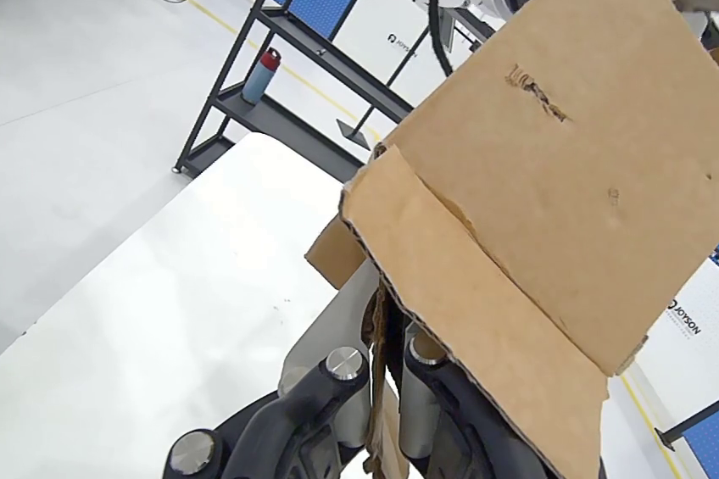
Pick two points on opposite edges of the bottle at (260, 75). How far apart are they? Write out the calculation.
True span ≈ 20.1 cm
Edges: (246, 102), (275, 49)
Span in pixels = √((275 - 246)² + (102 - 49)²) = 60 px
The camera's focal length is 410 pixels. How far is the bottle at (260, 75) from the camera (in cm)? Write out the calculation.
Depth = focal length × true span / span in pixels = 410 × 20.1 / 60 = 137.3 cm
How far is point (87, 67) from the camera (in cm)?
141.1
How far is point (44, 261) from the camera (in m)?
0.87
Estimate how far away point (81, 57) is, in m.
1.44
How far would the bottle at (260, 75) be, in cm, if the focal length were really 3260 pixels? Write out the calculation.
Depth = focal length × true span / span in pixels = 3260 × 20.1 / 60 = 1092.1 cm
